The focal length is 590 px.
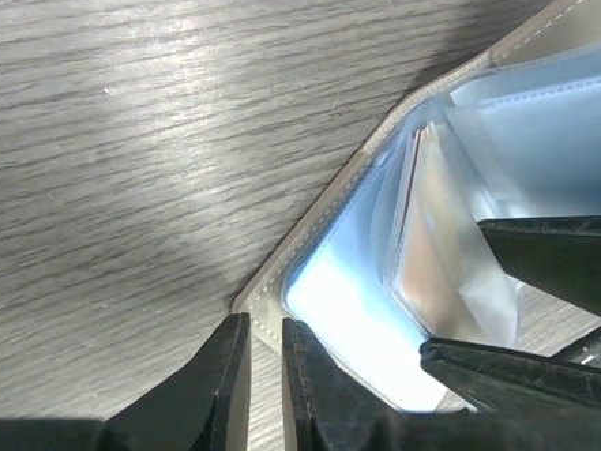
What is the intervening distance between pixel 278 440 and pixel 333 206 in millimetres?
81

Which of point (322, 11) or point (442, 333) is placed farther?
point (442, 333)

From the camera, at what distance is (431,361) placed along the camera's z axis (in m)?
0.15

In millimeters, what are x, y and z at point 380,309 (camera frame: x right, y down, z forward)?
(25, 26, 182)

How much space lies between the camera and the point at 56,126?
0.388ft

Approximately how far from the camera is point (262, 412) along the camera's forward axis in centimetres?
18.0

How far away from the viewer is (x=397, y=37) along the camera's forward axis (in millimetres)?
160

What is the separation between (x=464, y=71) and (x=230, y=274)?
0.09m

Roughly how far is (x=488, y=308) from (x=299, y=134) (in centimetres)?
8.3

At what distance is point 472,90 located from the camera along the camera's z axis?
0.17 metres

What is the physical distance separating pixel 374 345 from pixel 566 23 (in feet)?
0.35

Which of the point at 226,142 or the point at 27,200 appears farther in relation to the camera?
the point at 226,142

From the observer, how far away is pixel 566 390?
13.6 centimetres

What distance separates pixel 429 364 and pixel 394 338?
0.03 meters

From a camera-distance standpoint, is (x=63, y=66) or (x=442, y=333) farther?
(x=442, y=333)

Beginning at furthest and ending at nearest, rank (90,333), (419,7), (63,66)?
(419,7), (90,333), (63,66)

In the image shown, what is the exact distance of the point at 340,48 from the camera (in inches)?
5.95

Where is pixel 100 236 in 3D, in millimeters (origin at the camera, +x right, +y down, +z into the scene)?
(-45, 3, 131)

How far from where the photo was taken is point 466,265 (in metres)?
0.18

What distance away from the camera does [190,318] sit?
0.15m

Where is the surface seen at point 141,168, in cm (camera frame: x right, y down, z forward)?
(-3.6, -1.3, 13.2)

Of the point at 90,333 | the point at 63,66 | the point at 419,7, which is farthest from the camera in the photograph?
the point at 419,7
